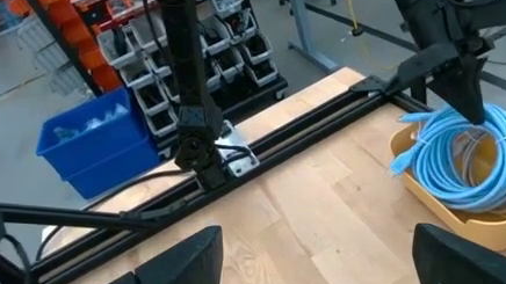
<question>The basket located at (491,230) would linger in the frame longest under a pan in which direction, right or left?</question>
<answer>right</answer>
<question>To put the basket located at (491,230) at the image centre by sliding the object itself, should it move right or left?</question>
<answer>left</answer>
